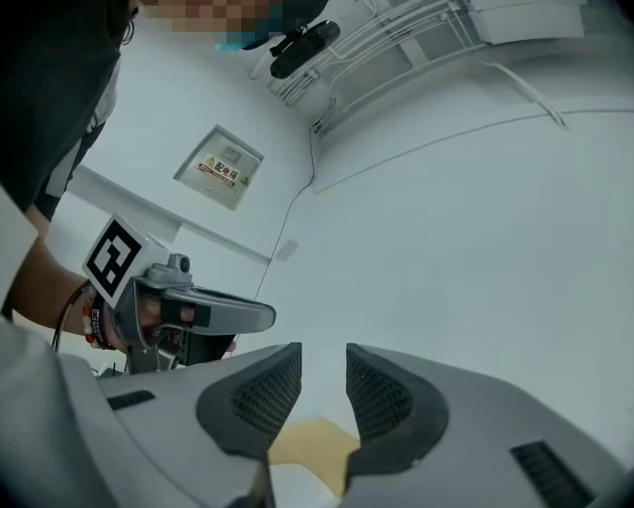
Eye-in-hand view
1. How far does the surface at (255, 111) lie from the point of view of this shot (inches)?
51 in.
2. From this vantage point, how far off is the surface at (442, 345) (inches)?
17 in.
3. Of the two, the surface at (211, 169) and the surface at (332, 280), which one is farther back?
The surface at (211, 169).
